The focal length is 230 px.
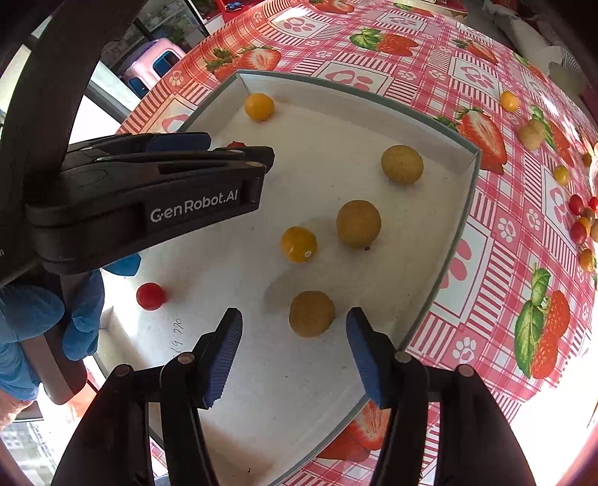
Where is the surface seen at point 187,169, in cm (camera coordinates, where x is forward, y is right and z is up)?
(6.3, -3.3, 2.7)

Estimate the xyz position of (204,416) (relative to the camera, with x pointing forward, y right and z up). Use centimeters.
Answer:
(13.3, -6.7, -12.2)

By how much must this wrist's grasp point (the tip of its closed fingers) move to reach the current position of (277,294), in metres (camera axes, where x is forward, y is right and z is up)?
(0.011, -0.011, 0.013)

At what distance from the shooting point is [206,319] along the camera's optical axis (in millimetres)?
147

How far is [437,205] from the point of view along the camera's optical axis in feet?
0.42

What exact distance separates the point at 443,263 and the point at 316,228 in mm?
79

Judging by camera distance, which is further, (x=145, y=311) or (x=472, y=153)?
(x=145, y=311)

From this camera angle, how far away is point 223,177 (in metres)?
0.07

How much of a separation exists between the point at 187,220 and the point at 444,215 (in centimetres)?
14.5

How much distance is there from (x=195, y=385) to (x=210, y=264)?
102mm

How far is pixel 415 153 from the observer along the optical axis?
4.59 inches

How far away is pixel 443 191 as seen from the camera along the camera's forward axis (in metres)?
0.13

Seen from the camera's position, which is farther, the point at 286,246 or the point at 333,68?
the point at 333,68

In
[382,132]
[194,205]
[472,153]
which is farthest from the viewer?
[382,132]

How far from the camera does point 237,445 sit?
0.12 m

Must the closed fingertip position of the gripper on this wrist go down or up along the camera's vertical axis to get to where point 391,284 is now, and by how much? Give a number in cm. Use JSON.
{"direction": "up", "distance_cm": 1.9}

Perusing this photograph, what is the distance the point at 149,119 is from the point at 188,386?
239 mm

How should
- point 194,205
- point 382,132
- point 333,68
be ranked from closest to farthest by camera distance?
point 194,205 → point 382,132 → point 333,68

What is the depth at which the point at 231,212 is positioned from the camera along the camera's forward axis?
0.270 ft

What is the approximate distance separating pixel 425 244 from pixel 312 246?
0.234 feet

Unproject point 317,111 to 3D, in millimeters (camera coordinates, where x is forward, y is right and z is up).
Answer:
(162, 20, 119)

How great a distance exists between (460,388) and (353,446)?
10.4cm

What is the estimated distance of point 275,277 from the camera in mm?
142

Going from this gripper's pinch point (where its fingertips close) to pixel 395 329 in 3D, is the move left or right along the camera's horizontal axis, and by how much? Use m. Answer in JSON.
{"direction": "right", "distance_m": 0.058}

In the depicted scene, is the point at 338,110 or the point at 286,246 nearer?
the point at 286,246

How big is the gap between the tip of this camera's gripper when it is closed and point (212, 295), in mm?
60

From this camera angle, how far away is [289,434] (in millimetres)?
119
